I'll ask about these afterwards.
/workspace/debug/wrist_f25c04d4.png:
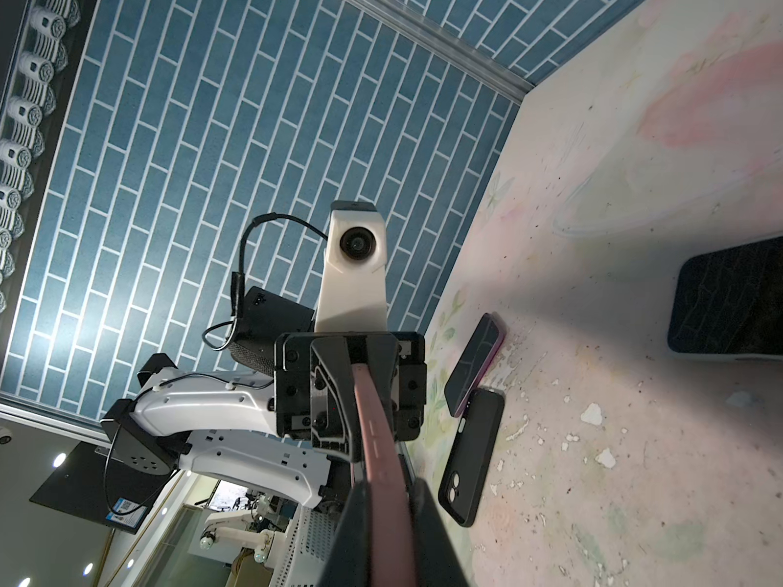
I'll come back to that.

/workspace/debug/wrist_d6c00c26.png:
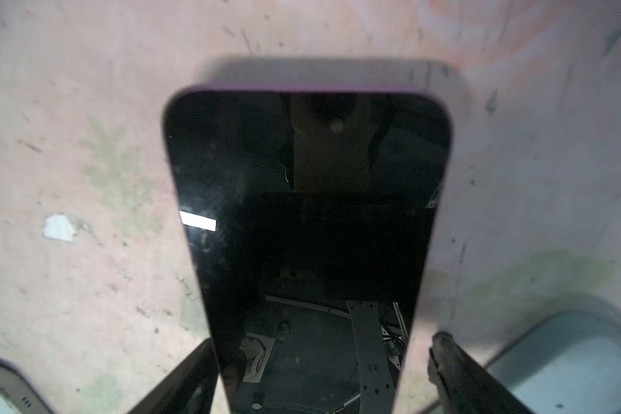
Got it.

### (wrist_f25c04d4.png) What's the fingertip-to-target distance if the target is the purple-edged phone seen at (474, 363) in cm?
About 41.5 cm

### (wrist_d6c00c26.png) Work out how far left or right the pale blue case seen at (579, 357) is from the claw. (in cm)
Right 10.2 cm

